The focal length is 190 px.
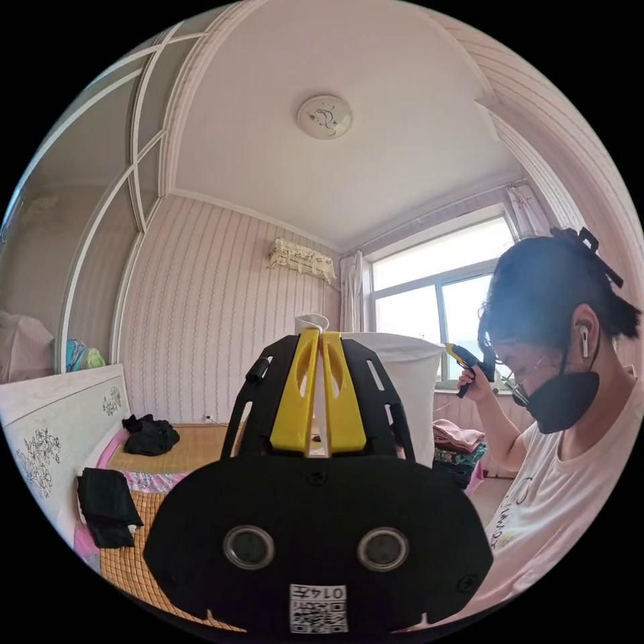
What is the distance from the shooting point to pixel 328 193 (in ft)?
6.146

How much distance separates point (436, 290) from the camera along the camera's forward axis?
205.2cm

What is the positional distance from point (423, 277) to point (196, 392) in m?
2.971

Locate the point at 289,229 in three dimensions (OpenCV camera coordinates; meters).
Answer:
(-0.486, -1.422, 2.470)

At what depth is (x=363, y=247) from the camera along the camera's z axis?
273.3 centimetres

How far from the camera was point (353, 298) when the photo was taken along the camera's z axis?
2.639 metres

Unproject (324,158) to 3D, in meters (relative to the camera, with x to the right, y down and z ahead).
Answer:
(0.010, -1.663, 1.400)

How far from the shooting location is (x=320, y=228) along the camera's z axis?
8.240 ft

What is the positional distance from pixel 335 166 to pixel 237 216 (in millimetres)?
1350

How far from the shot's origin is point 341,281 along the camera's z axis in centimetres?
287.7

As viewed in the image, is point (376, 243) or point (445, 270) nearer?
point (445, 270)

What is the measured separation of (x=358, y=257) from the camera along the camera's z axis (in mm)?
2660

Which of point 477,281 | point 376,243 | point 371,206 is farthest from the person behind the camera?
point 376,243

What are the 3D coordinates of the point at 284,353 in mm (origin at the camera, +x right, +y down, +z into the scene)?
(-21, 13, 97)

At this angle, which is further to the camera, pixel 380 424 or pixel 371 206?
pixel 371 206

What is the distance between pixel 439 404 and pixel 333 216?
258.8 centimetres

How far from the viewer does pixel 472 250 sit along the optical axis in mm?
1702

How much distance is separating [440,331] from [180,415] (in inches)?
114.62

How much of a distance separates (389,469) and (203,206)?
276.2 centimetres

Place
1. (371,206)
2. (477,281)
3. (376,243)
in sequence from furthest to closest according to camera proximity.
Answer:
(376,243)
(371,206)
(477,281)

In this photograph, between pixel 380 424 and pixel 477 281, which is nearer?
pixel 380 424

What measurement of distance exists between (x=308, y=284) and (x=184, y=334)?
1.681 m

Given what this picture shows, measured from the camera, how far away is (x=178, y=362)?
1509 mm
